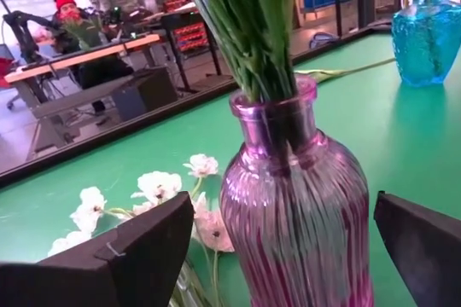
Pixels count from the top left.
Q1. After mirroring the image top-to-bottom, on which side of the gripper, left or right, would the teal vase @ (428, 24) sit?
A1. right

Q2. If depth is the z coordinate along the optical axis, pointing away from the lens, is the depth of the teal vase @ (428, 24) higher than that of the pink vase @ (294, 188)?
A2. yes

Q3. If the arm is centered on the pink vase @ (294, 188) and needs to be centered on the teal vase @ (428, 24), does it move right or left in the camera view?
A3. right

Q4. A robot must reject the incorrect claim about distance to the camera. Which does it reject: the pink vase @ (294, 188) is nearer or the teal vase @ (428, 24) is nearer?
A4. the teal vase is nearer

